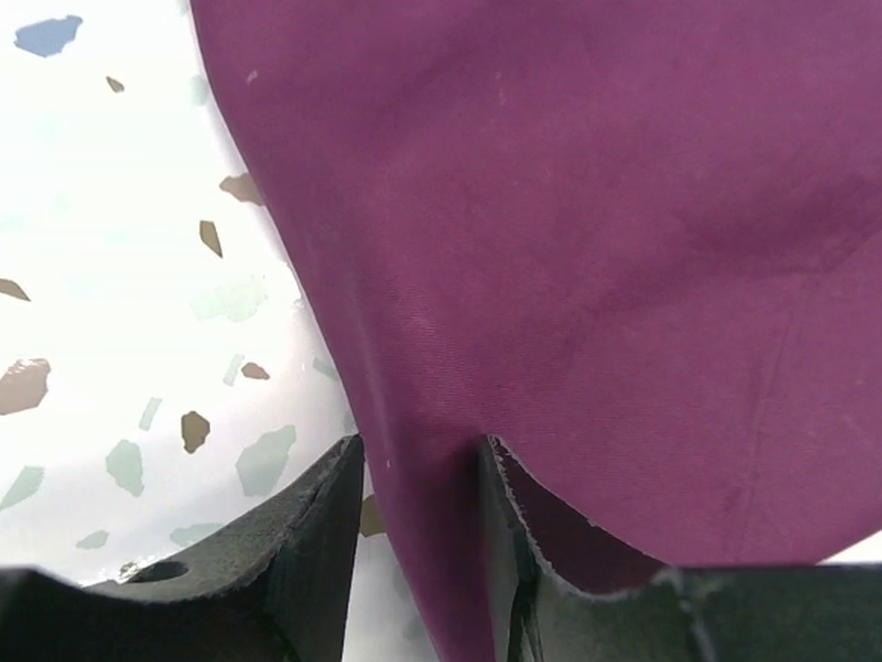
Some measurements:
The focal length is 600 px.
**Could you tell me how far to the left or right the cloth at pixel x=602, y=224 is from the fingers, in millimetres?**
That's 55 mm to the right.

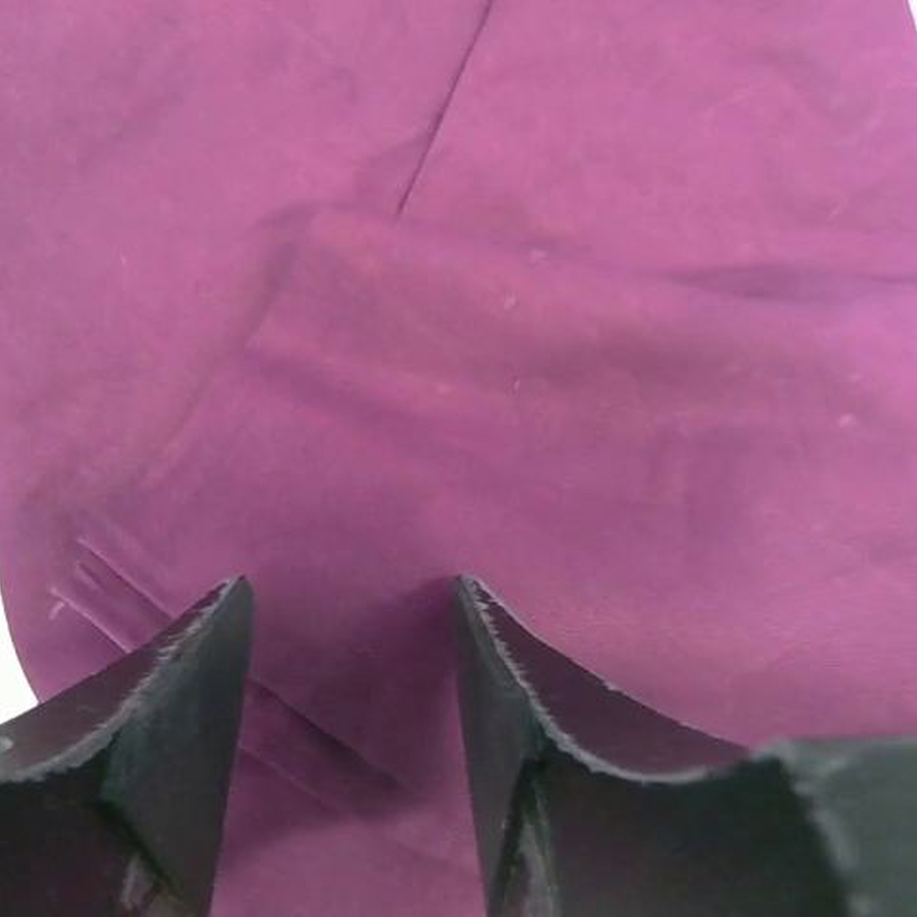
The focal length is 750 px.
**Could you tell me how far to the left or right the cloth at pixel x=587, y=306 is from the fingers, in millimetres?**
That's 54 mm to the right.

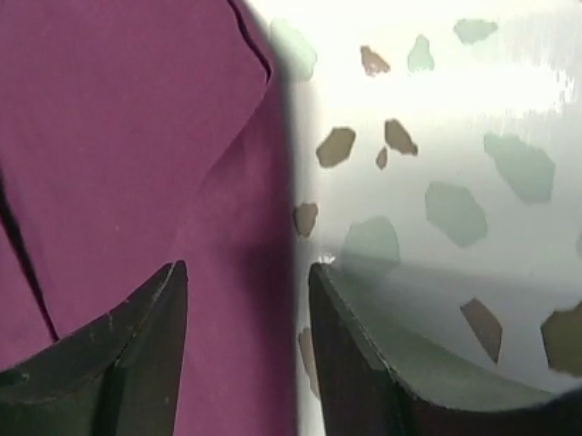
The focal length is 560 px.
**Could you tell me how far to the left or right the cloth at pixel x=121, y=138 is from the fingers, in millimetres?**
That's 50 mm to the left.

